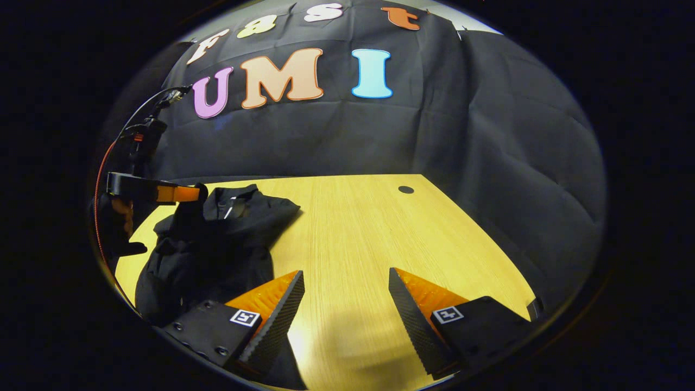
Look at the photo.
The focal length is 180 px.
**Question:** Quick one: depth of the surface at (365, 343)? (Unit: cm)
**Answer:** Approximately 16.8 cm.

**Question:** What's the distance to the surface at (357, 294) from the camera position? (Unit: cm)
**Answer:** Approximately 24.2 cm.

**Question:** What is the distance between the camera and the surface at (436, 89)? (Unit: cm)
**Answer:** Approximately 51.5 cm.

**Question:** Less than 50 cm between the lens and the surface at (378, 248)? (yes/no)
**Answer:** Yes.

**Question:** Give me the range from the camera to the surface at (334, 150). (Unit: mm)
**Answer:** Approximately 705 mm.

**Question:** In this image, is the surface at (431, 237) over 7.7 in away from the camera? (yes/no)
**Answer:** Yes.

